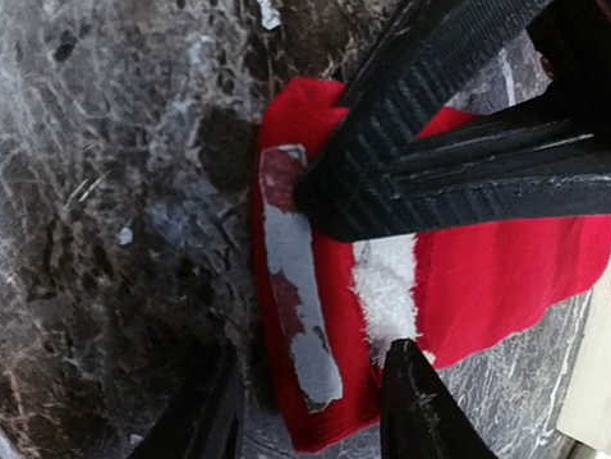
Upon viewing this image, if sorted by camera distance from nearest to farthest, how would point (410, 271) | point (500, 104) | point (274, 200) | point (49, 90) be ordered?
1. point (49, 90)
2. point (274, 200)
3. point (410, 271)
4. point (500, 104)

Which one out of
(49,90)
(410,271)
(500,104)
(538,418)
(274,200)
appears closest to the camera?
(49,90)

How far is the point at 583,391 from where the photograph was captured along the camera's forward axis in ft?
0.791

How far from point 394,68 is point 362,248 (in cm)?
4.5

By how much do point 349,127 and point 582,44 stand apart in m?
0.046

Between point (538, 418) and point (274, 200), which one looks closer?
point (274, 200)

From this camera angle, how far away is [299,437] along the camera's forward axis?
0.315 ft

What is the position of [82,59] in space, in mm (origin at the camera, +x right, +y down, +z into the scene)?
(-38, -28, 63)

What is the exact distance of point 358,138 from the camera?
7.0cm

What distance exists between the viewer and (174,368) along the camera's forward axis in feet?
0.286

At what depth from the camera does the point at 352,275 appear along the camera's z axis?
0.310 ft

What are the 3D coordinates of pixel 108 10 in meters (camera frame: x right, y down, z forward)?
(-0.034, -0.037, 0.063)

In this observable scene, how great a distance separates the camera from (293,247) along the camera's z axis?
8.6 cm

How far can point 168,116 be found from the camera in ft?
0.244

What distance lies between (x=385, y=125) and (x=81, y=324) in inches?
2.57

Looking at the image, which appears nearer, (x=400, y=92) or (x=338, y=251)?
(x=400, y=92)

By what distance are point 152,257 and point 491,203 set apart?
0.063 m

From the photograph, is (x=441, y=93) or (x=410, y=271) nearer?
(x=441, y=93)

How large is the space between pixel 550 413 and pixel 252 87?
0.925 feet

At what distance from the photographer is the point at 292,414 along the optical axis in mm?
95

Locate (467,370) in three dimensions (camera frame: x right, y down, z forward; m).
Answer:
(0.062, 0.055, 0.155)

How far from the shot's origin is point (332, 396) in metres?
0.094

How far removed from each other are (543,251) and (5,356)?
0.533 ft
